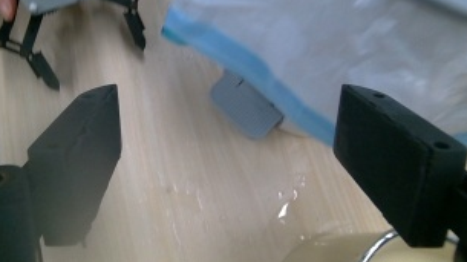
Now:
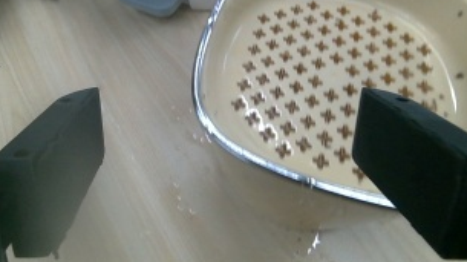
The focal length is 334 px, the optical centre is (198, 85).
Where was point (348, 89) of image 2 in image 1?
out of view
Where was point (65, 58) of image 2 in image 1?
[139, 140]
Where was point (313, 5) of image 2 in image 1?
out of view
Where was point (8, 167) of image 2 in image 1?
on the gripper
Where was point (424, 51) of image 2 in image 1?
out of view
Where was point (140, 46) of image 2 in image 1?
[216, 152]
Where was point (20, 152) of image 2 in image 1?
on the gripper
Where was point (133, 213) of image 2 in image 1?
out of view
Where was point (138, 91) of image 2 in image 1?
[205, 207]
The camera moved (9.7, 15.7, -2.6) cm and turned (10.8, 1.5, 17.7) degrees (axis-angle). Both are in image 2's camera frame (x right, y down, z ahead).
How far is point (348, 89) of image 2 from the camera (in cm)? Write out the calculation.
Same point in image 1: out of view, so can't triangulate
Depth ≈ 18.0 cm
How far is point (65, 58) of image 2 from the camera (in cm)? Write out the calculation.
Same point in image 1: (139, 140)
Lens distortion: small
Corrected for the turn = (139, 140) rotated by (-10.8, -1.5, -17.7) degrees = (157, 225)
Disparity in y = 225 - 58 = 167 px
Pixels from centre = 225 - 85 = 140 px
Depth = (focal length * move down - pixels from centre * move ahead) / disparity = (334 * 15.7 - 140 * (-2.6)) / 167 = (5243.8 - (-364)) / 167 = 5607.8 / 167 = 33.6 cm
